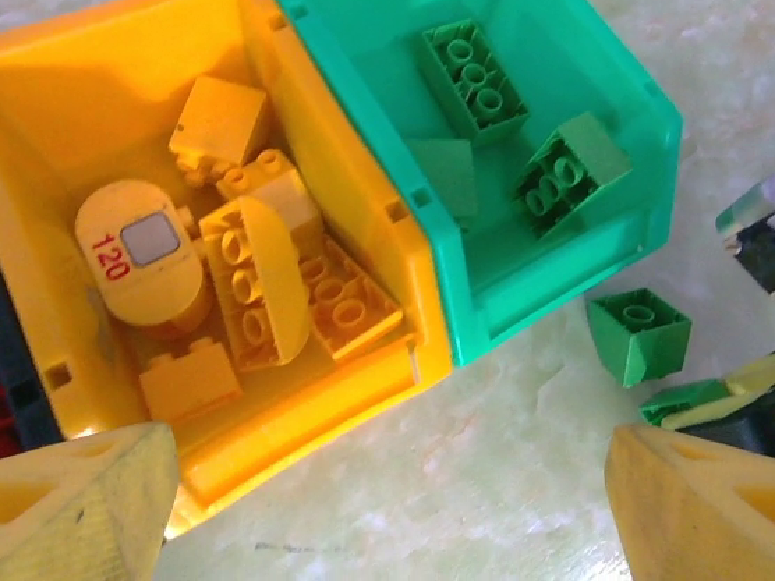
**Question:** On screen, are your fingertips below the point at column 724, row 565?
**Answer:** No

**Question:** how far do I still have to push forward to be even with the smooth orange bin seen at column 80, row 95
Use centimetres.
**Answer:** 15cm

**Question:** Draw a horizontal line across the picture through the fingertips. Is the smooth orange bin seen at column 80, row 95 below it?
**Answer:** No

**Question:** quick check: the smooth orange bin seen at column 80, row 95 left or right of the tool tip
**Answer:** Left

